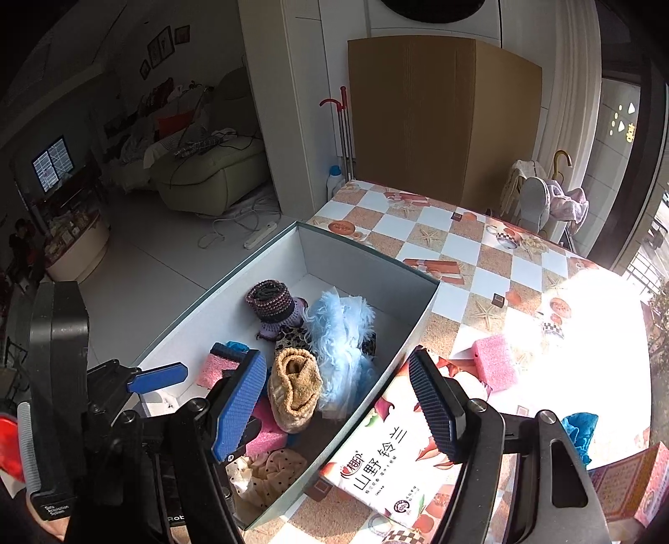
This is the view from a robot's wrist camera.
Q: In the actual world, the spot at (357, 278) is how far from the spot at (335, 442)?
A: 21.0 centimetres
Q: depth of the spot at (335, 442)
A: 17.0 centimetres
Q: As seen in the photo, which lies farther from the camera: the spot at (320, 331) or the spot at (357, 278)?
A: The spot at (357, 278)
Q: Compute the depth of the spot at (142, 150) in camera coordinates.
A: 186.6 centimetres
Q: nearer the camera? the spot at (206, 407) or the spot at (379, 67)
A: The spot at (206, 407)
